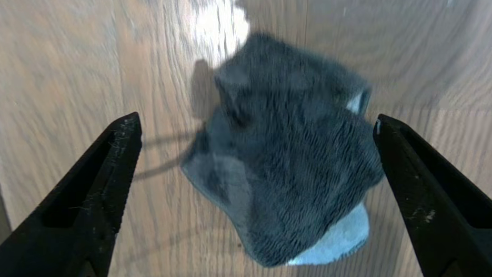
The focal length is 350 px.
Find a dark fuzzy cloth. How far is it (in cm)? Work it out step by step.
Pixel: (282, 164)
Opposite edges: (215, 76), (349, 210)
Size in pixels = √((349 − 215)² + (210 − 76)²) = 190 px
True size ≈ 12.0 cm
Depth = focal length × true size / size in pixels = 350 × 12.0 / 190 = 22.1 cm
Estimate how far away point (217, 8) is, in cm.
21.5
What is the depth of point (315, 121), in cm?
19.6
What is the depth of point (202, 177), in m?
0.238
